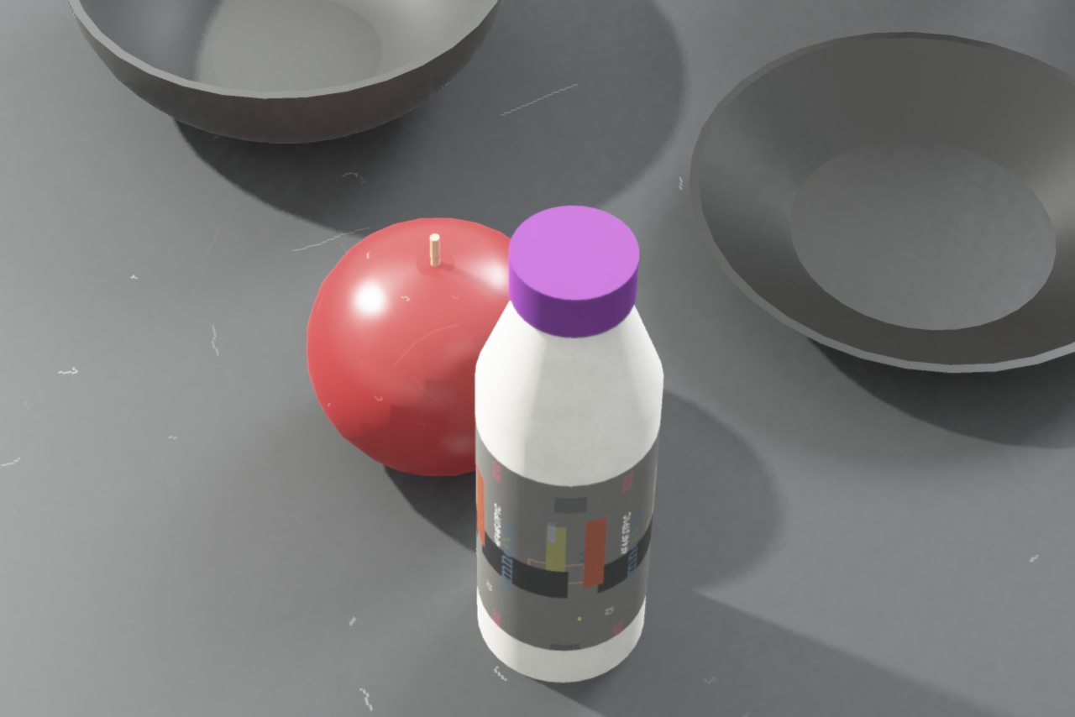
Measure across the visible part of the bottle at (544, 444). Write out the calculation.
Real size ≈ 4.4 cm
Opposite edges: (476, 444), (658, 444)
Apparent size = 658 − 476 = 182 px
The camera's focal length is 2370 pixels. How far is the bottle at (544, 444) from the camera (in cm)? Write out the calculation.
Depth = focal length × real size / apparent size = 2370 × 4.4 / 182 = 57.3 cm
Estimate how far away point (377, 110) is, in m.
0.732
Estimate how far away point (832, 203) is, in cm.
75.2
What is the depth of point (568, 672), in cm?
63.3
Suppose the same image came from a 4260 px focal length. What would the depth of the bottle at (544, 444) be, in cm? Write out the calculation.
Depth = focal length × real size / apparent size = 4260 × 4.4 / 182 = 103.0 cm
